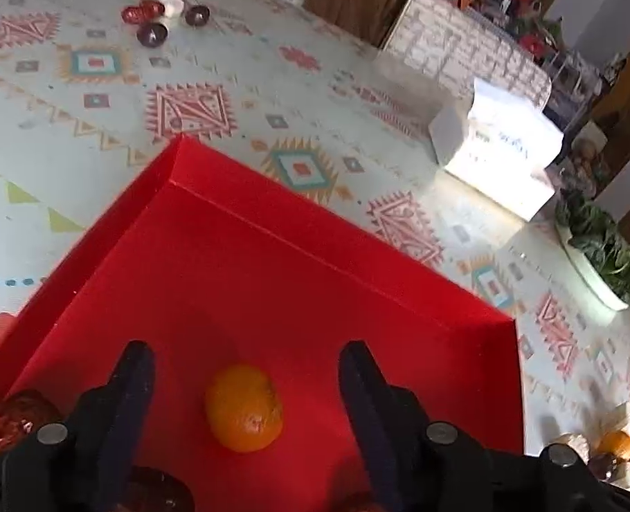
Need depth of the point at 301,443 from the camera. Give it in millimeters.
I'd say 177 millimeters.
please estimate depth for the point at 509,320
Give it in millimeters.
Approximately 254 millimeters.
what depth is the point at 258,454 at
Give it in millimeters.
It's 164 millimeters away.
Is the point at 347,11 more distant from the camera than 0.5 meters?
Yes
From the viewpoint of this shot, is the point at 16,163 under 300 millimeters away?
Yes
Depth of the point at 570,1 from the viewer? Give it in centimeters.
352 centimeters or so.
